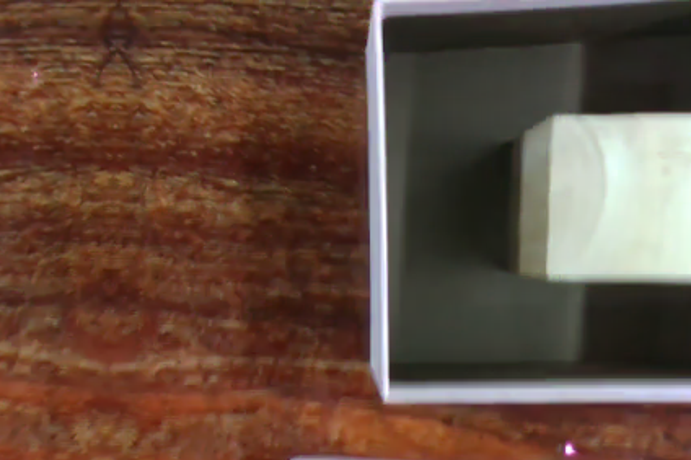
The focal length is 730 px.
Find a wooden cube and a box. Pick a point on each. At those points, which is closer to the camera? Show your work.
Wooden cube: at (618, 170), depth ~ 28.4 cm
Box: at (488, 335), depth ~ 35.4 cm
Compare the depths: 28.4 < 35.4
Answer: wooden cube
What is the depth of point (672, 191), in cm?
28.4
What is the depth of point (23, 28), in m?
0.34
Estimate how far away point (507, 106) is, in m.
0.34
